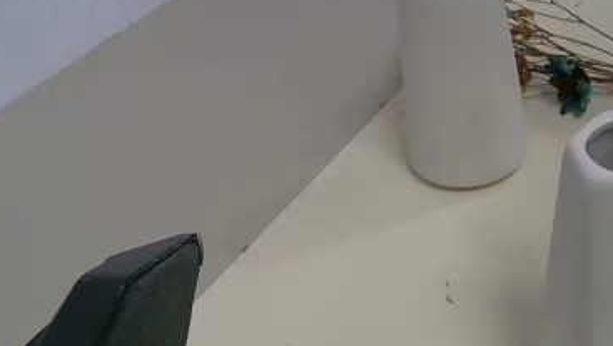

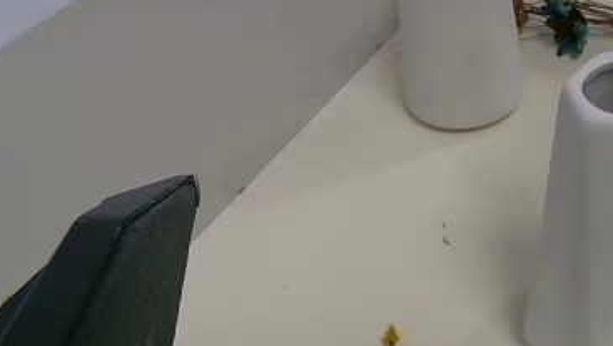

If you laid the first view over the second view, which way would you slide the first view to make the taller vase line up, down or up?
up
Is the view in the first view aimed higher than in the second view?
yes
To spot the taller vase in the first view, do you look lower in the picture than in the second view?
yes
